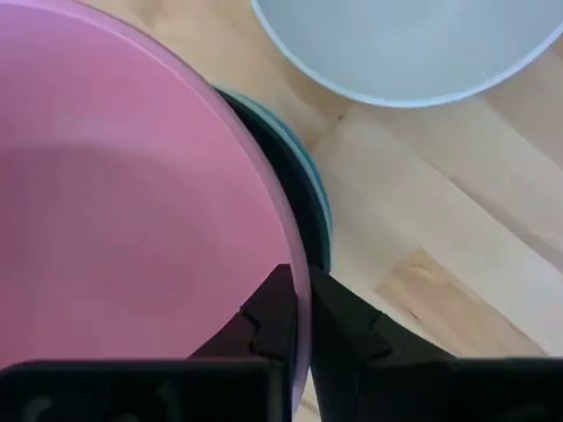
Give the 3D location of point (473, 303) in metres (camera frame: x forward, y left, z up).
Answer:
(0.256, -0.127, -0.061)

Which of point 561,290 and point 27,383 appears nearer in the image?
point 27,383

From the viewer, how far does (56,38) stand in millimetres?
95

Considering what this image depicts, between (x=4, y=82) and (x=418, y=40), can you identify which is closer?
(x=4, y=82)

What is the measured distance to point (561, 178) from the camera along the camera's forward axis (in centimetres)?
23.6

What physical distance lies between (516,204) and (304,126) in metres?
0.141

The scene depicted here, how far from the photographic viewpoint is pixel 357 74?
0.187 metres

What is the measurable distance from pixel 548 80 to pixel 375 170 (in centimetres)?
10.9

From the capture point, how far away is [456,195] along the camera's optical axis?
0.805ft

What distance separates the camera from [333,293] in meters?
0.085

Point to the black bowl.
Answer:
[289, 164]

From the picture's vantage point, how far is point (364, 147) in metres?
0.247

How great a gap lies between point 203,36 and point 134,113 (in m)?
0.163

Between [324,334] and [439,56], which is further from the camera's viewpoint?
[439,56]

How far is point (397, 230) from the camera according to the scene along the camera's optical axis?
254mm

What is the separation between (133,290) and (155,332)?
0.054 ft

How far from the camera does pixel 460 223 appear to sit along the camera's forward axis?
0.248m

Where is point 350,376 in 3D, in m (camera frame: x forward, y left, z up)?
(0.063, -0.011, -0.028)
